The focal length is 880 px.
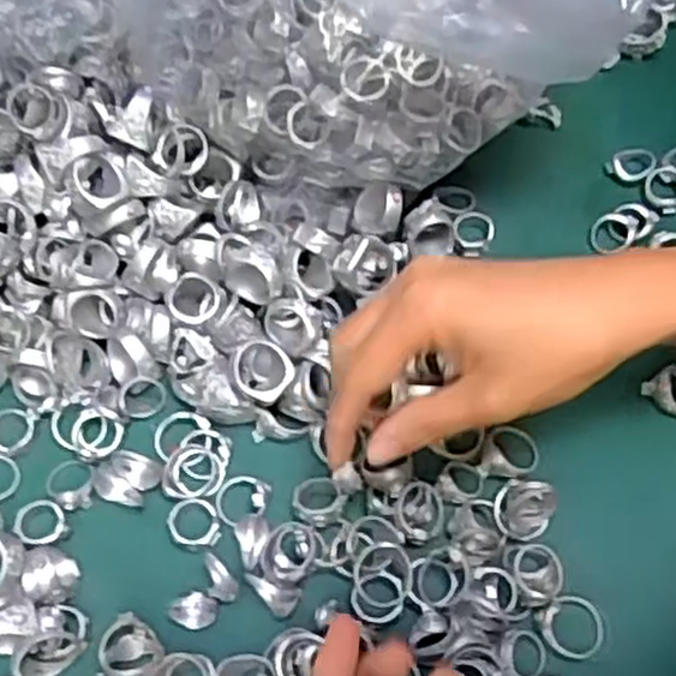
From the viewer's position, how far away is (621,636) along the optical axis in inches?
13.73

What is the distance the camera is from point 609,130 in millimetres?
477

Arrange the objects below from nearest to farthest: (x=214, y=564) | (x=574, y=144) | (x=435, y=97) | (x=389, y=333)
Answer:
(x=389, y=333), (x=214, y=564), (x=435, y=97), (x=574, y=144)

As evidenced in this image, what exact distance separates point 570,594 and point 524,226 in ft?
0.630

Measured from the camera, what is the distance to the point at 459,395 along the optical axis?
31.3 centimetres

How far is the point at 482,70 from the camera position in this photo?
0.406 meters

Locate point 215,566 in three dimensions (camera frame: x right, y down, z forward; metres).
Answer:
(-0.052, 0.097, 0.366)

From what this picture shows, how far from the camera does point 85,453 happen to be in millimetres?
395

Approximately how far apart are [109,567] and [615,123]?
342 millimetres

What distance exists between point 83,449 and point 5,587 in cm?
6.9

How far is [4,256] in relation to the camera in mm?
401

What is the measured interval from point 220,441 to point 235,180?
0.411ft

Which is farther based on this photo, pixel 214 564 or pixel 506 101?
pixel 506 101

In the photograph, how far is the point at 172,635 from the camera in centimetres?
35.5

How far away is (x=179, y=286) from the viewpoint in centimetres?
40.6

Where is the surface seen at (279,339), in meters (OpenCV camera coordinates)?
(-0.027, 0.001, 0.403)

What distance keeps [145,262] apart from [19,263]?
6.1cm

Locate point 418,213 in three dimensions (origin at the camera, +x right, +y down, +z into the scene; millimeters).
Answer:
(39, -60, 434)

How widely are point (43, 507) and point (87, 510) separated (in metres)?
0.018

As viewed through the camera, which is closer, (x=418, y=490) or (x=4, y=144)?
(x=418, y=490)

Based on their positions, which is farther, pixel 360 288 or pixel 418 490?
pixel 360 288

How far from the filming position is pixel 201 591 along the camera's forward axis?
361 mm

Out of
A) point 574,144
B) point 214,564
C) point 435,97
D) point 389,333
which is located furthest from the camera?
point 574,144
